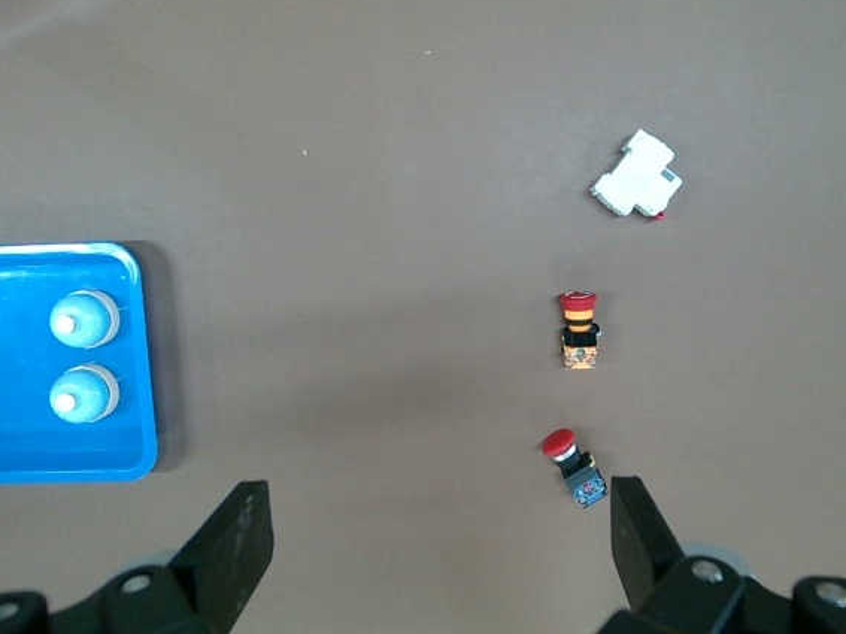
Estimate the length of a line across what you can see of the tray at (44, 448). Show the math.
Actual size ≈ 26.5 cm
Edge pixels: (78, 243), (78, 481)
Apparent size = 481 − 243 = 238 px
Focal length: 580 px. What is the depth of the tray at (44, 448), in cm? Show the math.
Depth = focal length × actual size ÷ apparent size = 580 × 26.5 ÷ 238 = 64.6 cm
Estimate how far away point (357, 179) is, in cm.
61.5
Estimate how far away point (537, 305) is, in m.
0.62
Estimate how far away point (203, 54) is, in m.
0.61
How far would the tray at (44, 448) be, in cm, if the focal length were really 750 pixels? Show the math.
Depth = focal length × actual size ÷ apparent size = 750 × 26.5 ÷ 238 = 83.5 cm
